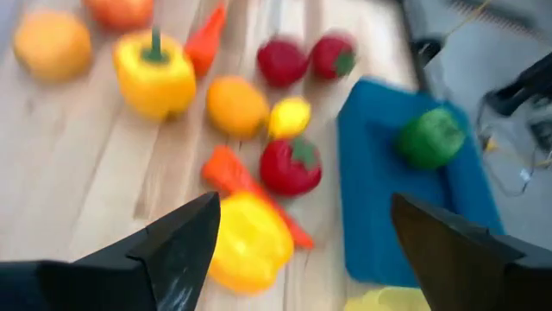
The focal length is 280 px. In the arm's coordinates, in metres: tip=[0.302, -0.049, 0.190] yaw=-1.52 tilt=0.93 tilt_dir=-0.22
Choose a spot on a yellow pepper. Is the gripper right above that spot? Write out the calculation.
Yellow pepper: pixel (254, 249)
Going straight down, the gripper lands at: (236, 263)
Offset right in the picture ≈ 0.013 m
Offset up in the picture ≈ 0.011 m
Picture right, in the arm's axes = (cos(yaw), sin(yaw)) = (cos(-1.52), sin(-1.52)) = (0.051, -0.999)
Picture up, in the arm's axes = (-sin(yaw), cos(yaw)) = (0.999, 0.051)
Move = offset right · picture right + offset up · picture up = 0.013 · (0.051, -0.999) + 0.011 · (0.999, 0.051) = (0.012, -0.012) m
Target = tip + move = (0.302, -0.049) + (0.012, -0.012) = (0.314, -0.061) m
Length of the move = √(0.012² + (-0.012)²) = 0.017 m
Lined up (within 0.02 m)? 0.017 < 0.02, so yes
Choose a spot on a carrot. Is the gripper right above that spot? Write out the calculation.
Carrot: pixel (225, 172)
Going straight down, the gripper lands at: (236, 263)
Offset right in the picture ≈ -0.012 m
Offset up in the picture ≈ 0.093 m
Picture right, in the arm's axes = (cos(yaw), sin(yaw)) = (cos(-1.52), sin(-1.52)) = (0.051, -0.999)
Picture up, in the arm's axes = (-sin(yaw), cos(yaw)) = (0.999, 0.051)
Move = offset right · picture right + offset up · picture up = -0.012 · (0.051, -0.999) + 0.093 · (0.999, 0.051) = (0.092, 0.017) m
Target = tip + move = (0.302, -0.049) + (0.092, 0.017) = (0.394, -0.032) m
Length of the move = √(0.092² + 0.017²) = 0.094 m
Lined up (within 0.02 m)? 0.094 ≥ 0.02, so no
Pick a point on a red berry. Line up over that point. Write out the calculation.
Red berry: pixel (282, 60)
Going straight down, the gripper lands at: (236, 263)
Offset right in the picture ≈ 0.040 m
Offset up in the picture ≈ 0.245 m
Picture right, in the arm's axes = (cos(yaw), sin(yaw)) = (cos(-1.52), sin(-1.52)) = (0.051, -0.999)
Picture up, in the arm's axes = (-sin(yaw), cos(yaw)) = (0.999, 0.051)
Move = offset right · picture right + offset up · picture up = 0.040 · (0.051, -0.999) + 0.245 · (0.999, 0.051) = (0.247, -0.027) m
Target = tip + move = (0.302, -0.049) + (0.247, -0.027) = (0.549, -0.076) m
Length of the move = √(0.247² + (-0.027)²) = 0.248 m
Lined up before moving (within 0.02 m)? 0.248 ≥ 0.02, so no
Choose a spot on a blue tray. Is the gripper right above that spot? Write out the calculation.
Blue tray: pixel (380, 108)
Going straight down, the gripper lands at: (236, 263)
Offset right in the picture ≈ 0.202 m
Offset up in the picture ≈ 0.233 m
Picture right, in the arm's axes = (cos(yaw), sin(yaw)) = (cos(-1.52), sin(-1.52)) = (0.051, -0.999)
Picture up, in the arm's axes = (-sin(yaw), cos(yaw)) = (0.999, 0.051)
Move = offset right · picture right + offset up · picture up = 0.202 · (0.051, -0.999) + 0.233 · (0.999, 0.051) = (0.243, -0.190) m
Target = tip + move = (0.302, -0.049) + (0.243, -0.190) = (0.545, -0.239) m
Length of the move = √(0.243² + (-0.190)²) = 0.308 m
Lined up (within 0.02 m)? 0.308 ≥ 0.02, so no
